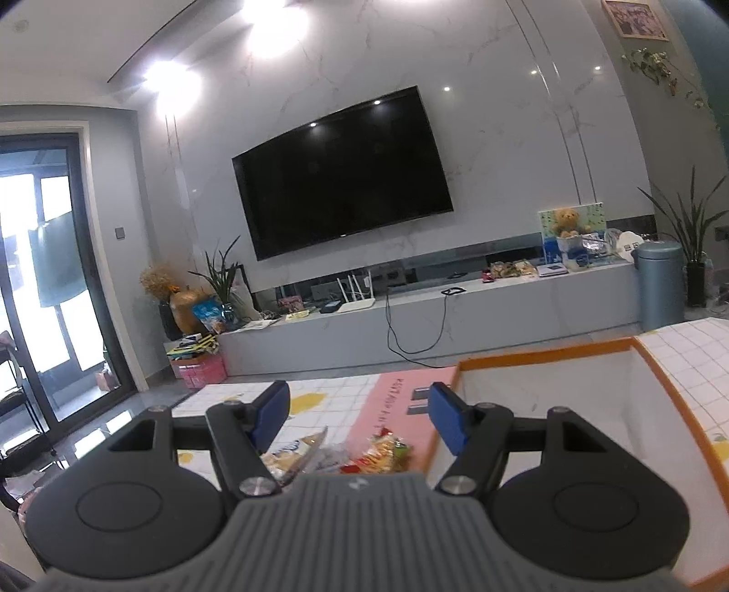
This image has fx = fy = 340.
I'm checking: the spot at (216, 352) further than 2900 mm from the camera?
Nope.
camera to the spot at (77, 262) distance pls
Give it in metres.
1.980 m from the camera.
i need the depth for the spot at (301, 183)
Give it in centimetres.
About 177.5 cm.
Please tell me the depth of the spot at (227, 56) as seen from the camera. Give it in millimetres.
Close to 1782 mm.
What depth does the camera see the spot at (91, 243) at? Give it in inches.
79.7 in, roughly.
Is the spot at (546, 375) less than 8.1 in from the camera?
Nope.
